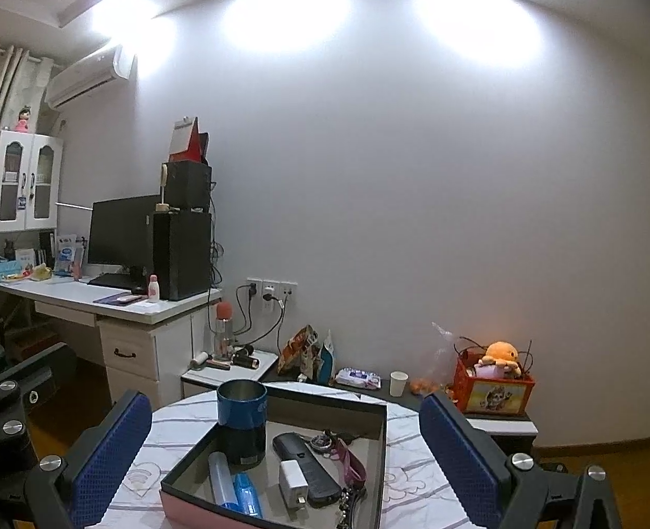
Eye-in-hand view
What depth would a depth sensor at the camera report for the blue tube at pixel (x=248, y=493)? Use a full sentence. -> The camera depth at the blue tube at pixel (x=248, y=493) is 0.289 m.
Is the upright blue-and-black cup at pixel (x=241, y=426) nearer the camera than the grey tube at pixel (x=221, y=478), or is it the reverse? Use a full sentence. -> Between the upright blue-and-black cup at pixel (x=241, y=426) and the grey tube at pixel (x=221, y=478), the one closer to the camera is the grey tube.
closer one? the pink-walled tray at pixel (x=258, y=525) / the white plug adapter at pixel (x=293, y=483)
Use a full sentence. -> In the comparison between the pink-walled tray at pixel (x=258, y=525) and the white plug adapter at pixel (x=293, y=483), the closer to the camera is the pink-walled tray.
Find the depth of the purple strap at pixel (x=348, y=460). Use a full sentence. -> The distance between the camera and the purple strap at pixel (x=348, y=460) comes out to 0.367 m.
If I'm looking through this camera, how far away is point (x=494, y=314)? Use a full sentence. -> Point (x=494, y=314) is at a depth of 1.265 m.
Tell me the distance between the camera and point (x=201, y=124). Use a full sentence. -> The image puts point (x=201, y=124) at a depth of 1.436 m.
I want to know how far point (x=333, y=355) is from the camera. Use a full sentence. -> Point (x=333, y=355) lies at roughly 1.398 m from the camera.
